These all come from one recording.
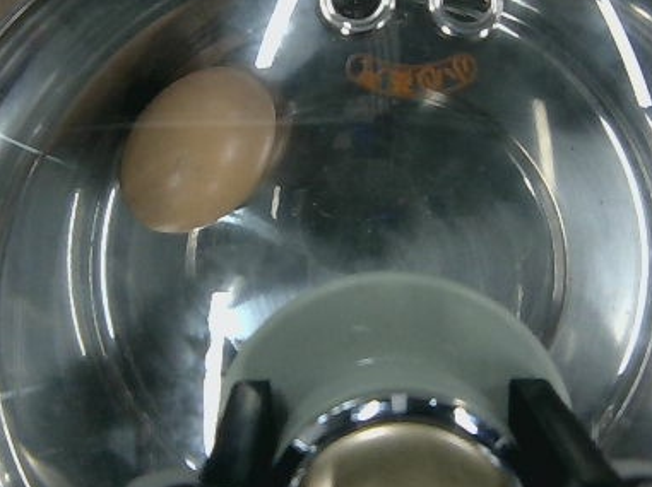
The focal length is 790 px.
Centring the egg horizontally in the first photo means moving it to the right.
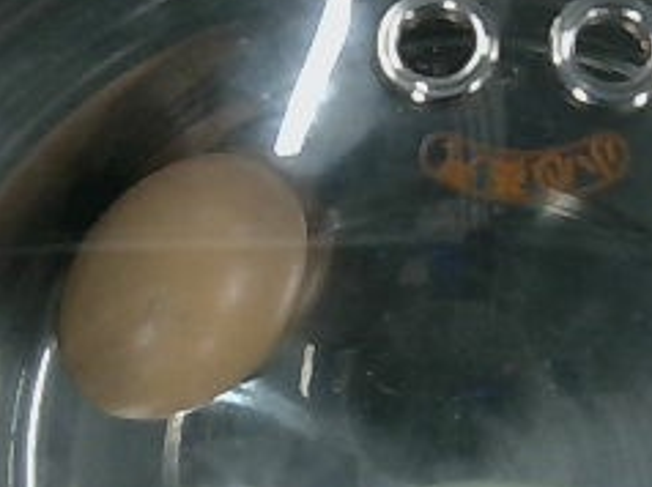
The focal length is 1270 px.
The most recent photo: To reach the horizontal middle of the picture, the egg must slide right.
